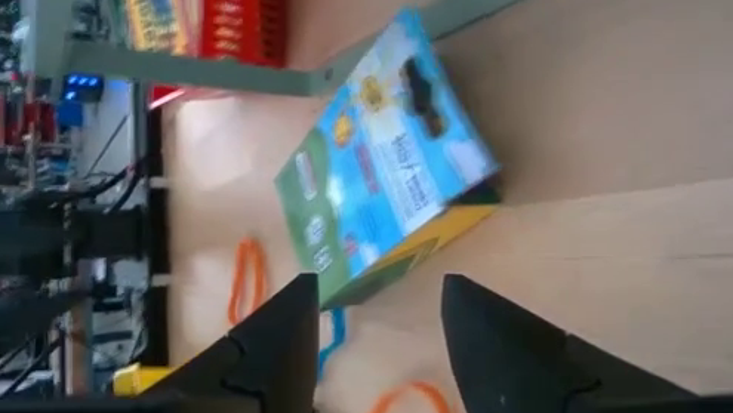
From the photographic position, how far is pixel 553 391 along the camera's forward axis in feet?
0.21

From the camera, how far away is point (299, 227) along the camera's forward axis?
22.5cm

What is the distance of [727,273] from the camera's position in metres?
0.12

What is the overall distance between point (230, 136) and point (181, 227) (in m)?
0.16

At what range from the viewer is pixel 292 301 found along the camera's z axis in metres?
0.09

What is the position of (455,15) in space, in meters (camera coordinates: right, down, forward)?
(0.034, -0.073, 0.185)

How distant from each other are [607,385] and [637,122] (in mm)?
95

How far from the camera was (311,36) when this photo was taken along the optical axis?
271mm

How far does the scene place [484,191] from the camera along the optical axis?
16.7 centimetres

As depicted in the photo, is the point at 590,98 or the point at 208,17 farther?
the point at 208,17

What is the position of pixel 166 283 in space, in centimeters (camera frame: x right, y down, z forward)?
(-22.1, 8.5, 51.7)

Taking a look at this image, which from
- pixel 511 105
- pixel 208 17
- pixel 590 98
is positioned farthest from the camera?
pixel 208 17

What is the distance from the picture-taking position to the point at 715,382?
0.12 m

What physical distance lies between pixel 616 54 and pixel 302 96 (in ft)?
0.59

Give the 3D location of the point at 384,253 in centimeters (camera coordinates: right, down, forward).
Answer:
(0.6, 1.7, 17.5)

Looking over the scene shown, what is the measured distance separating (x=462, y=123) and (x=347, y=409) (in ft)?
0.55

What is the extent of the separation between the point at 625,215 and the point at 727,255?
0.082ft

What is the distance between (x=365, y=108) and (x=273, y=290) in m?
0.17

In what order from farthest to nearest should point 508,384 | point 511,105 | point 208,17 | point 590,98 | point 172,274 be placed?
1. point 172,274
2. point 208,17
3. point 511,105
4. point 590,98
5. point 508,384

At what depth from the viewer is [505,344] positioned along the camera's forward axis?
0.08 metres

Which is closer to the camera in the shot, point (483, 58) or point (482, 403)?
point (482, 403)

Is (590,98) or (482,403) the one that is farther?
(590,98)

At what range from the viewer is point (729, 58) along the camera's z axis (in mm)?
117
